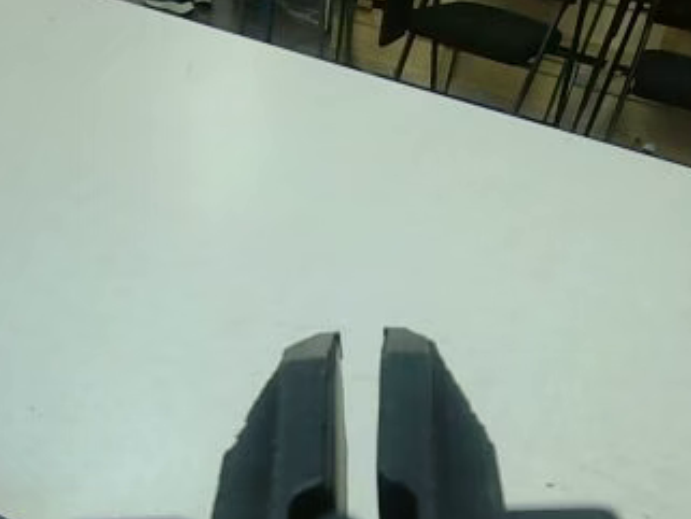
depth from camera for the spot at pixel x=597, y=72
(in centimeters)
220.1 cm
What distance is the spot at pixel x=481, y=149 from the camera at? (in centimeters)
50.7 cm
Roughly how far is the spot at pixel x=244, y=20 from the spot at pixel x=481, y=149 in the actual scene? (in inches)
100.1 in
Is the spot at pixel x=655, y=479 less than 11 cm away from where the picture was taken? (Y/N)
N
